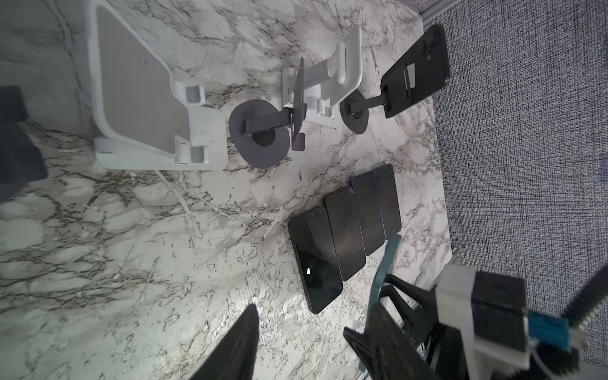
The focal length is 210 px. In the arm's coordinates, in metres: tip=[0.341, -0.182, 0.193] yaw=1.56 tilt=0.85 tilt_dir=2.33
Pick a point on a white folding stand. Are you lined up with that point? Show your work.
White folding stand: at (157, 125)
Going straight down, the gripper lands at: (204, 255)
Gap right in the picture ≈ -0.054 m
Gap up in the picture ≈ 0.097 m
Picture right, in the arm's axes = (cos(yaw), sin(yaw)) = (cos(1.56), sin(1.56)) = (0.011, 1.000)
Picture up, in the arm's axes = (-sin(yaw), cos(yaw)) = (-1.000, 0.011)
Move = gap right · picture right + gap up · picture up = -0.054 · (0.011, 1.000) + 0.097 · (-1.000, 0.011) = (-0.098, -0.053) m
Goal = tip + move = (0.341, -0.182) + (-0.098, -0.053) = (0.243, -0.235) m
Distance to move = √((-0.098)² + (-0.053)²) = 0.111 m
Lined up (within 0.02 m)? 0.111 ≥ 0.02, so no
